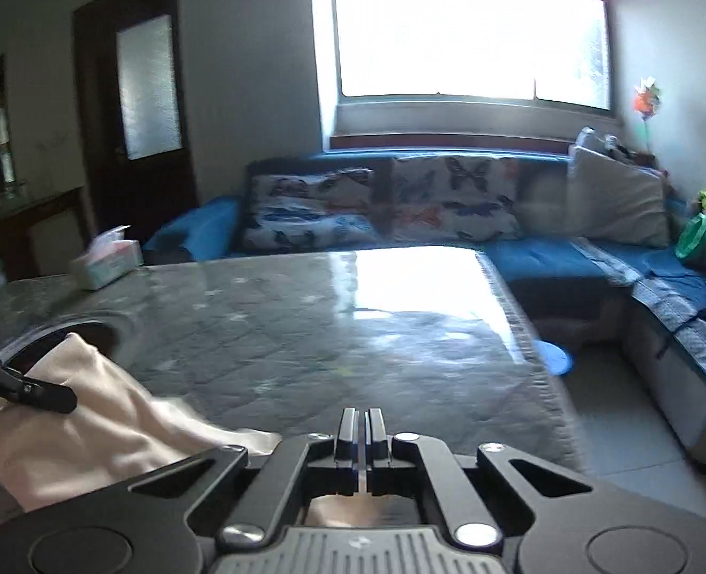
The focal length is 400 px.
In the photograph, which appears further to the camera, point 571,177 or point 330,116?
point 330,116

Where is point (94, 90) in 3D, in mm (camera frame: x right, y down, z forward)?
(-1788, -1410, 2084)

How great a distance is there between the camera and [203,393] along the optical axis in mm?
354

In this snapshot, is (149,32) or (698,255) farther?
(149,32)

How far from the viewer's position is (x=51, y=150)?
2132 mm

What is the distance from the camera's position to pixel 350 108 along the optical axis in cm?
255.3

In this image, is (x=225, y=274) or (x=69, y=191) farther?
(x=69, y=191)

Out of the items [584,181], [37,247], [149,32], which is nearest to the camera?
[584,181]

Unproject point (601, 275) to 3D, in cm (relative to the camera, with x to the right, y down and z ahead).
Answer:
(96.9, -6.5, 134.0)

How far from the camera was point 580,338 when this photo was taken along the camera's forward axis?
142.1 centimetres

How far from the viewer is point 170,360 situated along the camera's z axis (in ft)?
1.345

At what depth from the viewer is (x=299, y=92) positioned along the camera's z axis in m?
1.973

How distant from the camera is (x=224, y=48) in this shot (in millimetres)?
1873

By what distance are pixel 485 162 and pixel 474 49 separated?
126.6 cm

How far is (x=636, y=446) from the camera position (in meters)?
0.975

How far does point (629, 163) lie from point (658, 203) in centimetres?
33.0

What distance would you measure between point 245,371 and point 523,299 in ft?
4.138

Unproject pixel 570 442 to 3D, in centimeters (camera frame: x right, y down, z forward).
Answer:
(17.0, 11.8, 26.0)

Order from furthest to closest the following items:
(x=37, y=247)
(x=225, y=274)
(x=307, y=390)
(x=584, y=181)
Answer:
(x=37, y=247), (x=584, y=181), (x=225, y=274), (x=307, y=390)

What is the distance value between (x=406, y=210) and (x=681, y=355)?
1362mm

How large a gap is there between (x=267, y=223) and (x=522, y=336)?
157.7 centimetres

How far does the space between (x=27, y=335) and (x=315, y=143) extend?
183.2 centimetres

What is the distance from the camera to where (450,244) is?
67.95 inches
